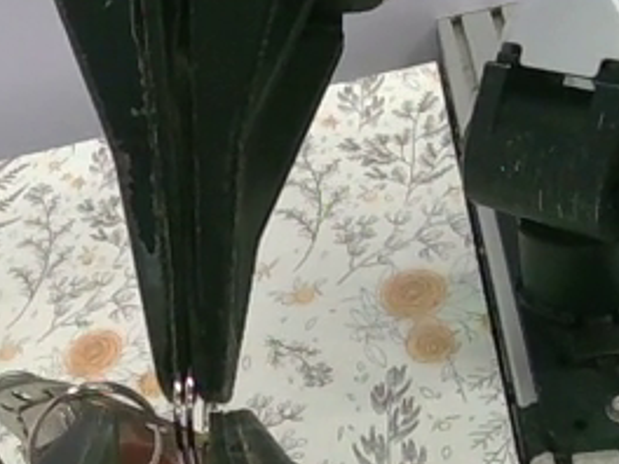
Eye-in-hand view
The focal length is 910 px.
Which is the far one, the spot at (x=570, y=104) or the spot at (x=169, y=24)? The spot at (x=570, y=104)
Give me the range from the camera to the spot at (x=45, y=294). Roughly 626 millimetres
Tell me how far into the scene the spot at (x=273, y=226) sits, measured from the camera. Roughly 626 millimetres
